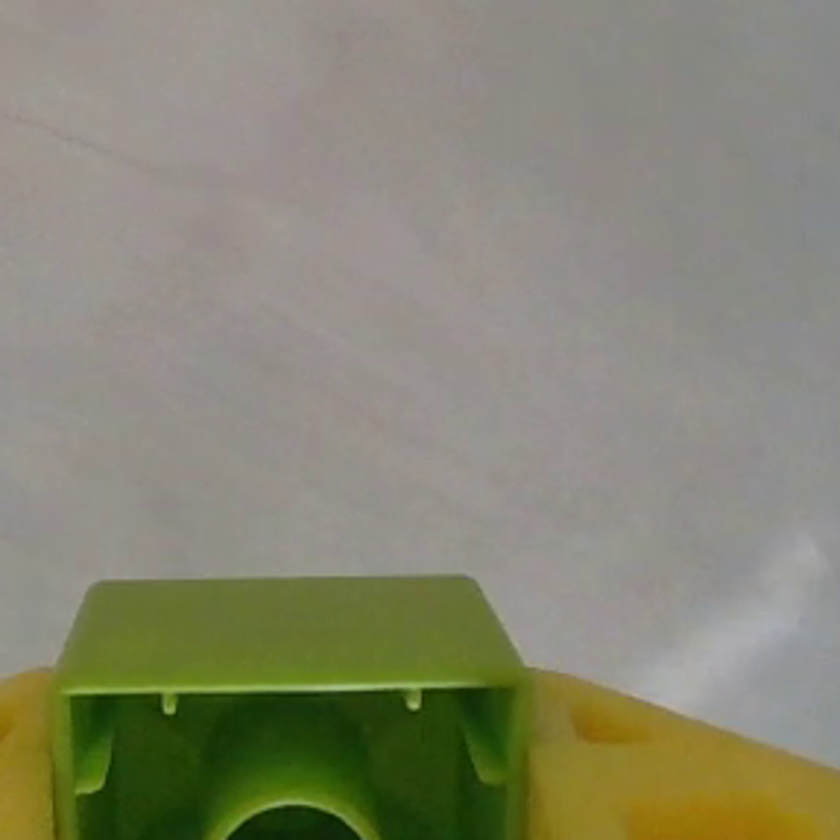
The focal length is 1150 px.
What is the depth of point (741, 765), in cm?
7.3
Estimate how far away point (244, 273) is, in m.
0.174
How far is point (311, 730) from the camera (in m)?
0.080
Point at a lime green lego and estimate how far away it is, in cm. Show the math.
Pixel: (288, 759)
Opposite edges: (57, 788), (525, 788)
Size in pixels = 525 - 57 = 468 px
Actual size: about 3.0 cm
Distance = focal length * actual size / size in pixels = 1150 * 3.0 / 468 = 7.4 cm
